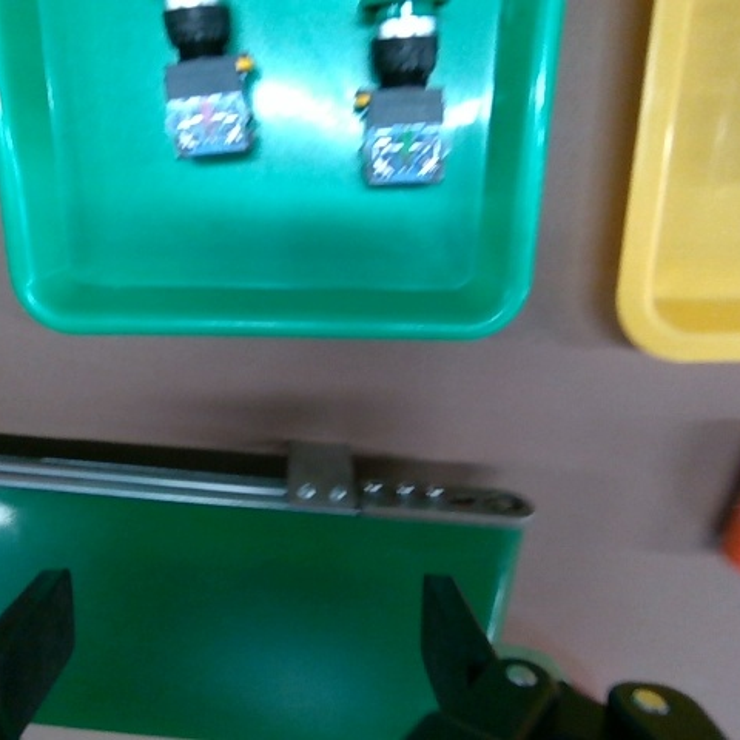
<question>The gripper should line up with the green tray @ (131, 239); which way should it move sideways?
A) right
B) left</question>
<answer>B)</answer>
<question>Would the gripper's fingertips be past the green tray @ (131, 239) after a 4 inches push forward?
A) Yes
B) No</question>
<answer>B)</answer>
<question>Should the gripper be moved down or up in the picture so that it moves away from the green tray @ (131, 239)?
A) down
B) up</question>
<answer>A)</answer>
